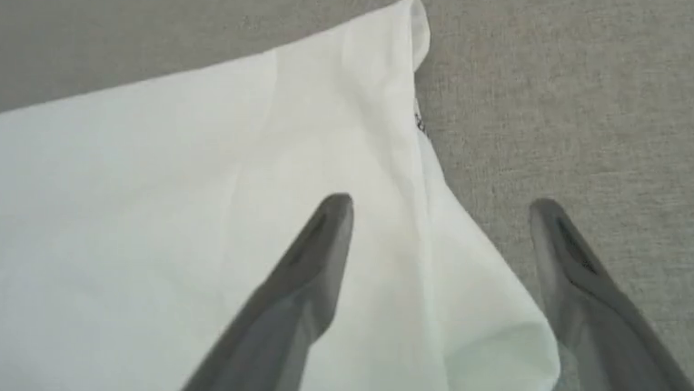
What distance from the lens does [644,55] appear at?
146 mm

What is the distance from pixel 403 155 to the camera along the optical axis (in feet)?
0.480

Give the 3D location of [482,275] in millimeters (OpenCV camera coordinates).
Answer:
(38, 23, 123)

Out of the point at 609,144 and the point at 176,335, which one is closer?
the point at 609,144

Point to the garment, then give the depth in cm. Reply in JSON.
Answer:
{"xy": [114, 222], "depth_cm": 20.4}

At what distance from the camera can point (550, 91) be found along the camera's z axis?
154 mm

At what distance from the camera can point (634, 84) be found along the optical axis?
143 mm

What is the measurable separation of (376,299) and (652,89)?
0.119 meters

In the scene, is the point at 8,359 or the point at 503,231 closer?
the point at 503,231

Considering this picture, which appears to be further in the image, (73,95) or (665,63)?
(73,95)

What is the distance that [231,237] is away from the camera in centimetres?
17.4

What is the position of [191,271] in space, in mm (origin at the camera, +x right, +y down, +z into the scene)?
(-56, 28, 177)

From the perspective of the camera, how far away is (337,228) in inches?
3.74

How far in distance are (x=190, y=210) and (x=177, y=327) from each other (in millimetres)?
44

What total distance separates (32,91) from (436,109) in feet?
0.832

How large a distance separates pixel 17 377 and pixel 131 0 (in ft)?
0.744

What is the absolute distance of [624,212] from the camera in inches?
5.05

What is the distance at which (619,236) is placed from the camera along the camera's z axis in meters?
0.126
